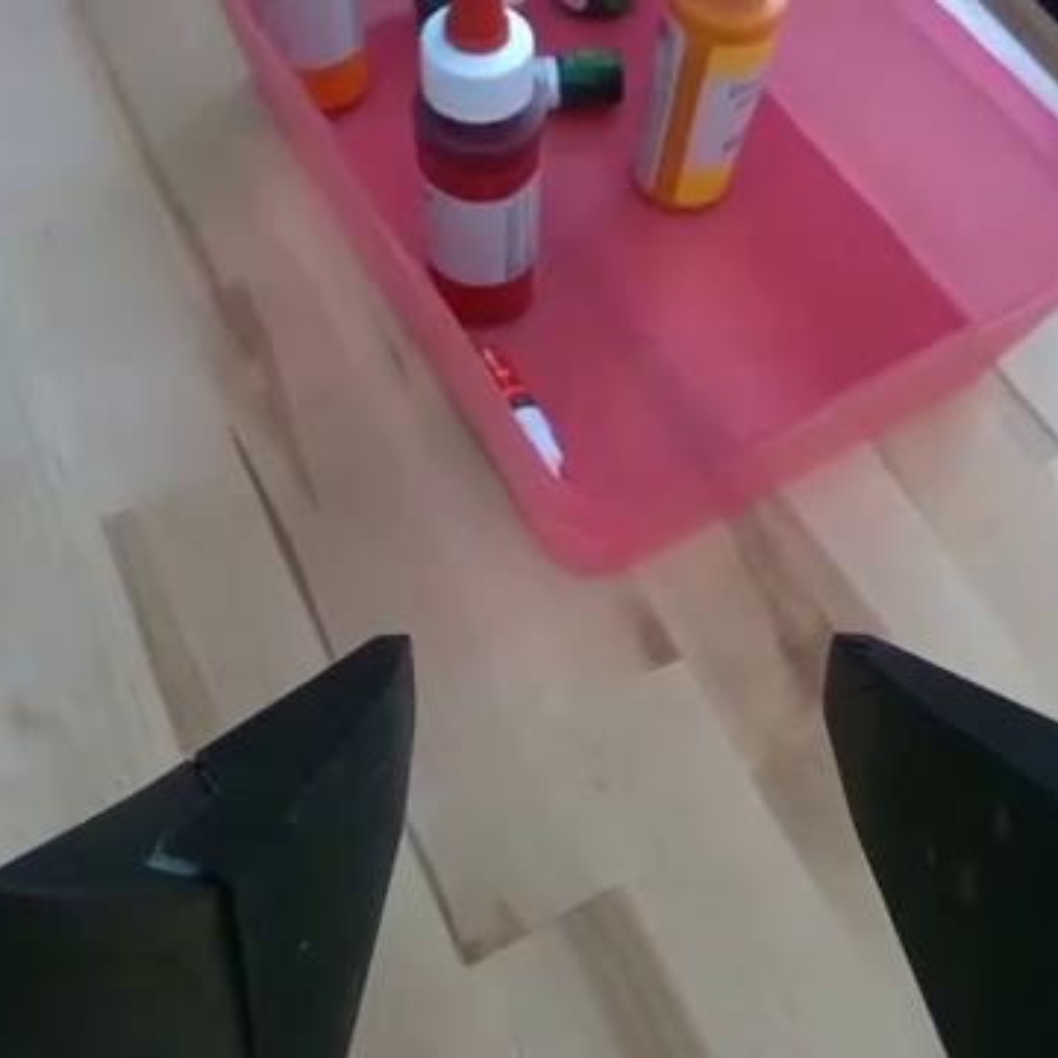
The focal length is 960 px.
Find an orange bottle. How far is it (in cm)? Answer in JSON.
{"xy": [703, 98], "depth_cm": 28.5}
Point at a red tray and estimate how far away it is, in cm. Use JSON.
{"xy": [742, 327], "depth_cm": 31.3}
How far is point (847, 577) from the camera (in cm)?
27.9
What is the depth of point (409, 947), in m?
0.233
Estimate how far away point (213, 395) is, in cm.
29.4
